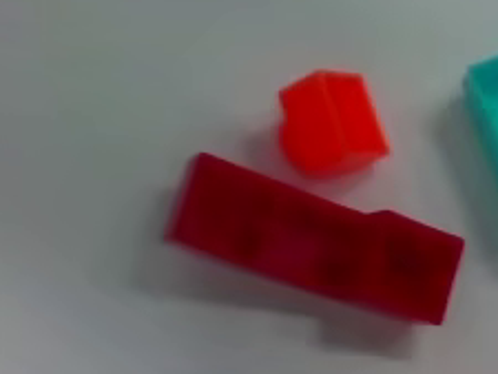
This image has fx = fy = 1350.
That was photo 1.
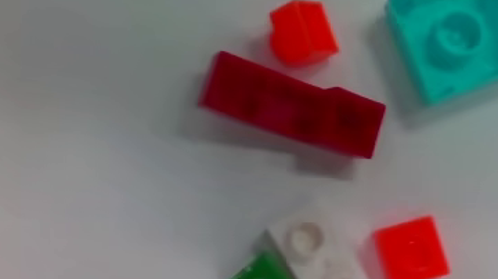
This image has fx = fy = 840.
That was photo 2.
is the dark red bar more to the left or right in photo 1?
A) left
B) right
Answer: B) right
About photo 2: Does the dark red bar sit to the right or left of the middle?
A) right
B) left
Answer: A) right
